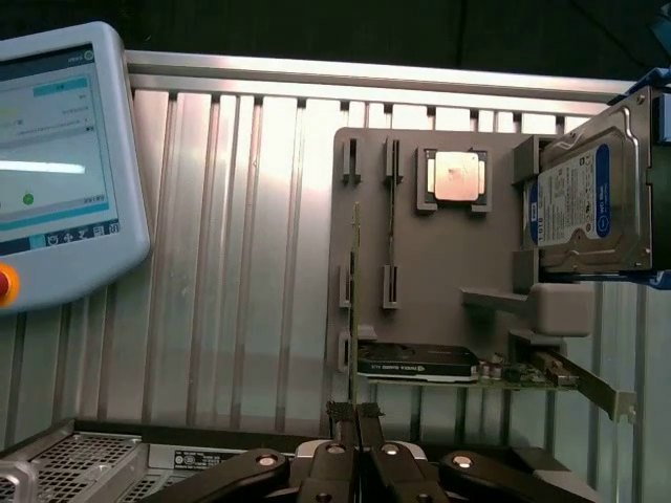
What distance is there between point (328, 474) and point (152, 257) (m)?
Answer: Approx. 0.322 m
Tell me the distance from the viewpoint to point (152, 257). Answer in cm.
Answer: Approx. 36.9 cm
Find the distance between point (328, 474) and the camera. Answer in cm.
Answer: Approx. 9.4 cm
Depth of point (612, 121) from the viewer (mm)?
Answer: Approx. 247 mm
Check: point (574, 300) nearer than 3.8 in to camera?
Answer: No
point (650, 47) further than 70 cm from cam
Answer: Yes
